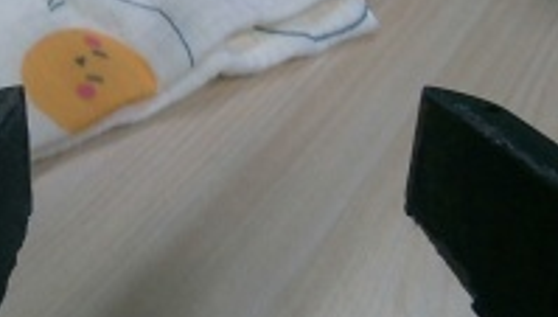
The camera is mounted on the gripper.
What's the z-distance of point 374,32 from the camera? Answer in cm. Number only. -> 22.2
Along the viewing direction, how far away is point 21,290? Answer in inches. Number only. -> 5.6
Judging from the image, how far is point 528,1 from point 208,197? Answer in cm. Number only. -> 16.3
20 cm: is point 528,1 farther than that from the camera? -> Yes
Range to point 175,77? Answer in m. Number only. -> 0.174
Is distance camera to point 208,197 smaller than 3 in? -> No
